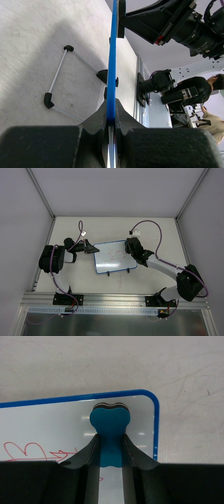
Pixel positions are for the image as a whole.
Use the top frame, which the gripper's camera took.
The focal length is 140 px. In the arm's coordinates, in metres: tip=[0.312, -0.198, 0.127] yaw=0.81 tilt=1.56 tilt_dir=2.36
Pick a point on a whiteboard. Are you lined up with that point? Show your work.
Whiteboard: pixel (112, 70)
Going straight down, the gripper lands at: (46, 126)
Offset right in the picture ≈ -0.036 m (measured in the arm's xy plane; from this camera angle, the point appears right of the landing spot)
Offset up in the picture ≈ 0.003 m
Picture right, in the arm's axes = (cos(yaw), sin(yaw)) = (cos(0.81), sin(0.81)) = (0.689, 0.724)
Picture up, in the arm's axes = (-sin(yaw), cos(yaw)) = (-0.724, 0.689)
Move = offset right * picture right + offset up * picture up = -0.036 * (0.689, 0.724) + 0.003 * (-0.724, 0.689) = (-0.027, -0.024) m
New position = tip + move = (0.312, -0.198) + (-0.027, -0.024) = (0.285, -0.222) m
Distance to move = sqrt((-0.027)^2 + (-0.024)^2) = 0.036 m
Lined up (within 0.02 m)? 0.036 >= 0.02, so no
